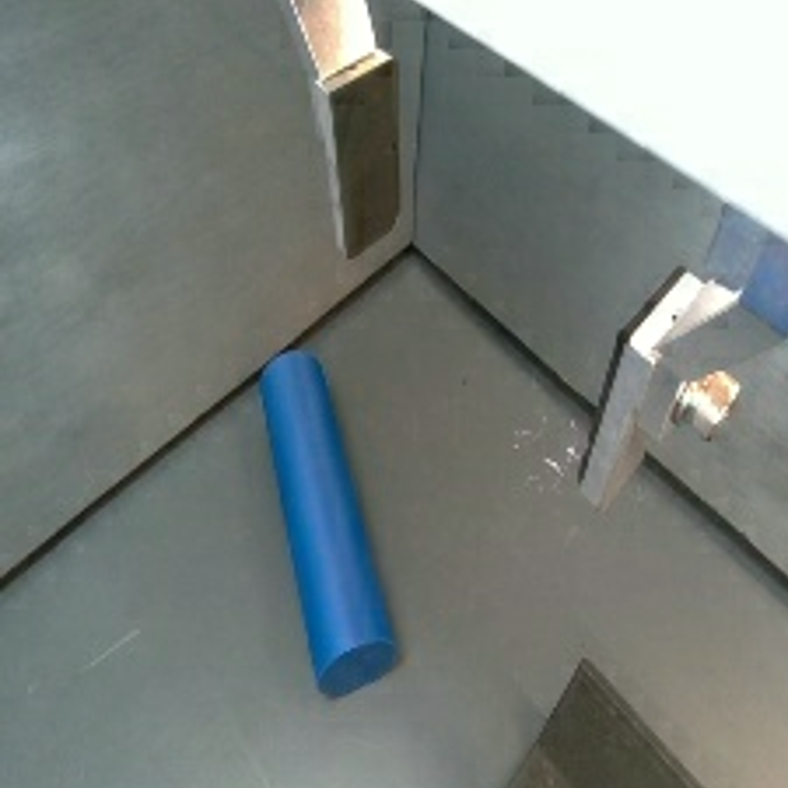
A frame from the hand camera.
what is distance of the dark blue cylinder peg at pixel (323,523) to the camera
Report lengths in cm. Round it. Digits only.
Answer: 28
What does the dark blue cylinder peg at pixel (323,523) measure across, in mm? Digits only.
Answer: 35
